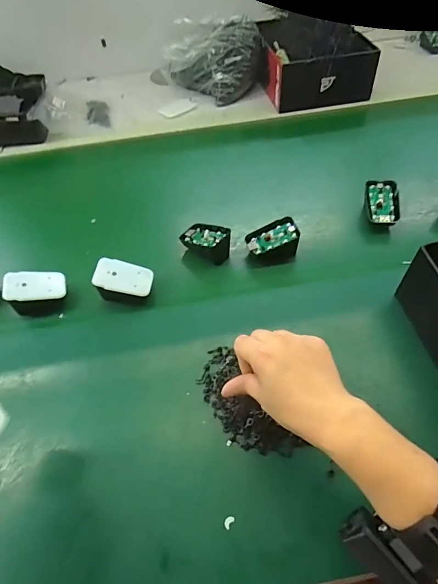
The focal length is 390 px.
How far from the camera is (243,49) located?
0.70m

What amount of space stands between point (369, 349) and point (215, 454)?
20.6 centimetres

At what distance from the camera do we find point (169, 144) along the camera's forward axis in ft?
2.27

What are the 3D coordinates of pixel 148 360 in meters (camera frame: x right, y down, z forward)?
(-0.081, 0.078, 0.452)

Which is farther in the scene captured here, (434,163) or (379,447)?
(434,163)

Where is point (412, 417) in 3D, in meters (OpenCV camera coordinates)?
(0.195, 0.126, 0.397)

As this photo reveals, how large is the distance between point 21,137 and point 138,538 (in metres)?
0.65

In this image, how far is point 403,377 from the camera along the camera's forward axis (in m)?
0.42

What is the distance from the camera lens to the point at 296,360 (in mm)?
327

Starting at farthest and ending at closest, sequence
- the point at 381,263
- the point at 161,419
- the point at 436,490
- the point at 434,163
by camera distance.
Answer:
1. the point at 434,163
2. the point at 381,263
3. the point at 161,419
4. the point at 436,490

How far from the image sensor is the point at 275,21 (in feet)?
2.40

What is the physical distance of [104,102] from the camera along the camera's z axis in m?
0.78

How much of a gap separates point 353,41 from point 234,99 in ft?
0.72

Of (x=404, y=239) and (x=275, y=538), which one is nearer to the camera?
(x=275, y=538)

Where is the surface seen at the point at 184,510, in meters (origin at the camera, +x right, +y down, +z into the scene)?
(-0.032, 0.199, 0.359)

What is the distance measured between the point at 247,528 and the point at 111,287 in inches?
11.49

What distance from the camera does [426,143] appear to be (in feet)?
2.28

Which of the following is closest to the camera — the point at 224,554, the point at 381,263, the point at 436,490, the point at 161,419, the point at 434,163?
the point at 436,490

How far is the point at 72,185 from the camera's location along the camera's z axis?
70.5 centimetres

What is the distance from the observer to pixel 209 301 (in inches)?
19.68

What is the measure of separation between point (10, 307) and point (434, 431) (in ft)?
1.65

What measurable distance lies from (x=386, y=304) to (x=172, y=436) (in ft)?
0.95

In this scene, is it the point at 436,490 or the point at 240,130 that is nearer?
the point at 436,490
